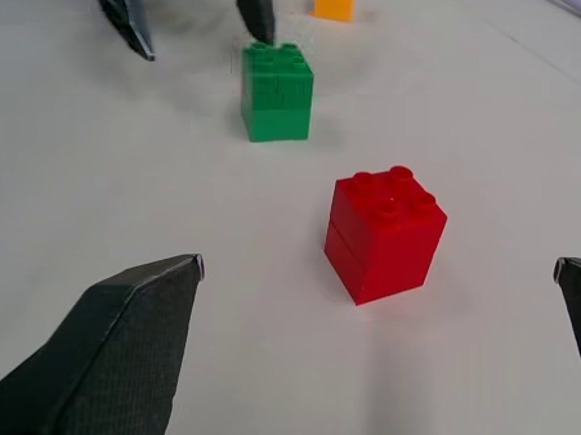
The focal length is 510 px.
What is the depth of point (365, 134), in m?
0.277
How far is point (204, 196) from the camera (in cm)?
22.0
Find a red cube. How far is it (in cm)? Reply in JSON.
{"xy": [384, 237], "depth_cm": 16.9}
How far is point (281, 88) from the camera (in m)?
0.240
